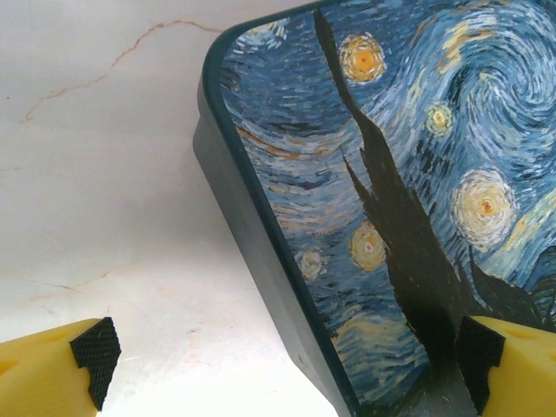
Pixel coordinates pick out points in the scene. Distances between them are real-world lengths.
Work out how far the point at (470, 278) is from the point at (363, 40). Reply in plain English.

distance from the point at (470, 278) to the point at (363, 40) is roughly 7.9 cm

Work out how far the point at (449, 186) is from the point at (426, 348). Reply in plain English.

distance from the point at (449, 186) to the point at (426, 348) is roughly 4.9 cm

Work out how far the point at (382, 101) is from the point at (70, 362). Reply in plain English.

distance from the point at (382, 101) to the point at (70, 362) is roughly 10.5 cm

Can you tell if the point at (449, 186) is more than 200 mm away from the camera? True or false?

false

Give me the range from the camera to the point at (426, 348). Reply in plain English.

From where the picture was taken, the point at (426, 348) is about 9.7 cm away.

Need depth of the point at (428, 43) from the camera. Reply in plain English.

From where the picture was taken, the point at (428, 43) is about 10.6 cm away.

